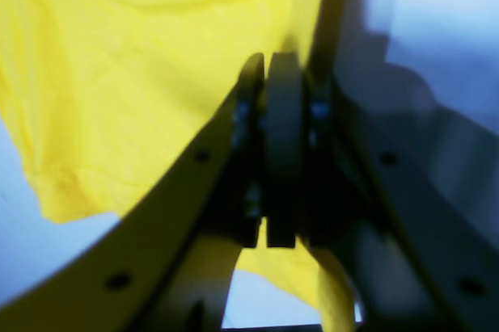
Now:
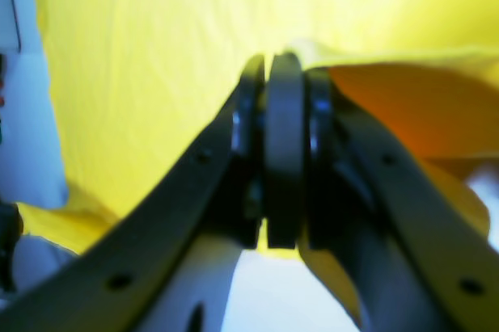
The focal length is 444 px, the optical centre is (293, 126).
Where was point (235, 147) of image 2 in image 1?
on the gripper
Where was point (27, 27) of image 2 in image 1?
out of view
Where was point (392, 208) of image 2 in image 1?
on the gripper
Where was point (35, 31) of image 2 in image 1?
out of view
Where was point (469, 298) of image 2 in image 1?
on the gripper
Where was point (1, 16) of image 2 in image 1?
out of view
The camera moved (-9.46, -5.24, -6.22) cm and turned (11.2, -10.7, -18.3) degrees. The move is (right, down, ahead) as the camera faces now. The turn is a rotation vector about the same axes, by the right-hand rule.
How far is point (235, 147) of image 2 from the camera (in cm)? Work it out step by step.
Match in image 1: it moves with the camera, so can't triangulate
Depth ≈ 8.8 cm
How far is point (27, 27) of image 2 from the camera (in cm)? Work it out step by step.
Match in image 1: out of view, so can't triangulate
Depth ≈ 71.8 cm
